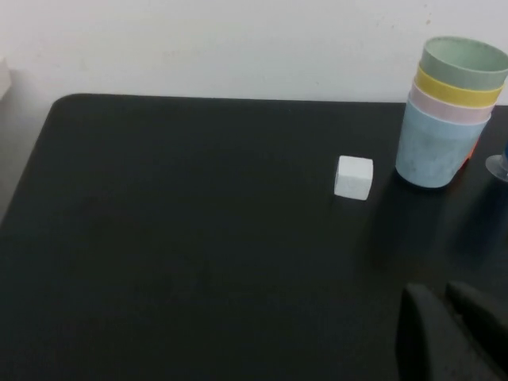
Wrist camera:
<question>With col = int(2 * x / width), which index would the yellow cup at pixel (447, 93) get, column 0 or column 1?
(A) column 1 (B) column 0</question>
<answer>(A)</answer>
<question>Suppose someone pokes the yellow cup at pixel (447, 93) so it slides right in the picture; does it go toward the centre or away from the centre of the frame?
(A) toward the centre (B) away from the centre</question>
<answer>(B)</answer>
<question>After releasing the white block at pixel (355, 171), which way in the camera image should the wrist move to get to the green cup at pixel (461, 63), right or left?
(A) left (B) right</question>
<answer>(B)</answer>
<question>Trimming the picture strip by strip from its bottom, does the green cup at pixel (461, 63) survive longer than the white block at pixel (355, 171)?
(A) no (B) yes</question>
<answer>(B)</answer>
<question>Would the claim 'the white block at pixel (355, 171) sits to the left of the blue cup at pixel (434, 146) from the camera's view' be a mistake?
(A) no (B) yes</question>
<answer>(A)</answer>
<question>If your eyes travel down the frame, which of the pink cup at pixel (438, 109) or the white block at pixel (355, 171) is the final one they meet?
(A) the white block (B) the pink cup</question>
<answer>(A)</answer>
